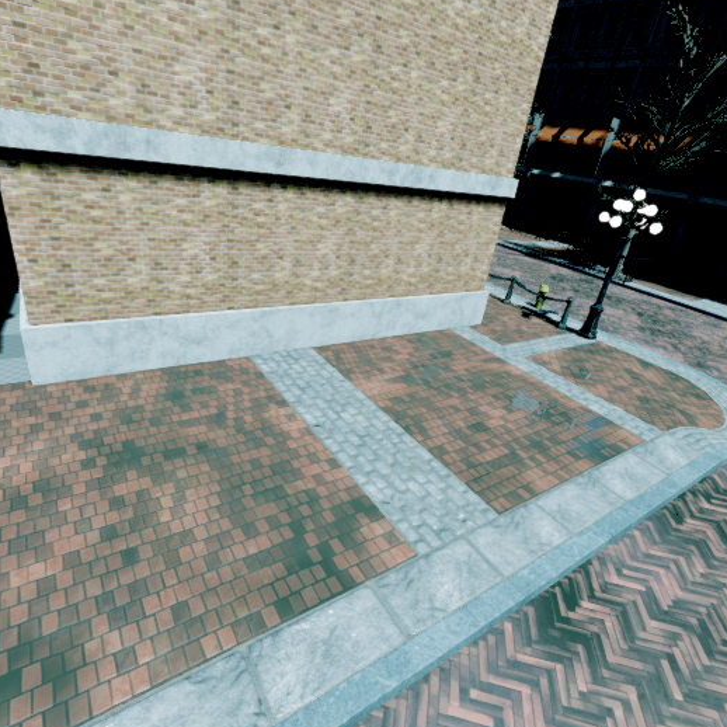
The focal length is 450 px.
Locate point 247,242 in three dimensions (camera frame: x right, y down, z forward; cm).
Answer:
(-189, -199, 748)

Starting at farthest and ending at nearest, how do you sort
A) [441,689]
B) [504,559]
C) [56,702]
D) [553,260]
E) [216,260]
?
[553,260] > [216,260] > [504,559] > [441,689] > [56,702]

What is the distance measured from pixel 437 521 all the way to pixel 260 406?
10.5 feet

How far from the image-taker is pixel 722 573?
5133 millimetres

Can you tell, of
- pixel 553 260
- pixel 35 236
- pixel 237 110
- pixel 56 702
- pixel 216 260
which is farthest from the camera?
pixel 553 260

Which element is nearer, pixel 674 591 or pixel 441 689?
pixel 441 689

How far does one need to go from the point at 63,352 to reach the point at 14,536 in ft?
10.1

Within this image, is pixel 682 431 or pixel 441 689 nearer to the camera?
pixel 441 689

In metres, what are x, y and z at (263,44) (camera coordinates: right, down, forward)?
(-1.39, -4.46, 6.37)

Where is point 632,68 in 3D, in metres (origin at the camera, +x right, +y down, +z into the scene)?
(14.04, -15.37, 23.00)

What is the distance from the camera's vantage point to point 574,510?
18.4ft

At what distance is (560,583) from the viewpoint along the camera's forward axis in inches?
187

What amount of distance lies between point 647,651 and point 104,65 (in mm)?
8746

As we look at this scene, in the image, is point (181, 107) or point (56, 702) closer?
point (56, 702)

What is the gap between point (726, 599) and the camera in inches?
189

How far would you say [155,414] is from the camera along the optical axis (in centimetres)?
635

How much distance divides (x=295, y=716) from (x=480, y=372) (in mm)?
6802

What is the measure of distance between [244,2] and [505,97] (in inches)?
212

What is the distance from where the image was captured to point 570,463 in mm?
6531

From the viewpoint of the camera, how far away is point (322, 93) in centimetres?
708

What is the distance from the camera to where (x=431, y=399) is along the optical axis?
7.72m

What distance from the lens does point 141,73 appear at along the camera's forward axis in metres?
5.81

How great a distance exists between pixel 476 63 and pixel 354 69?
2.67 metres
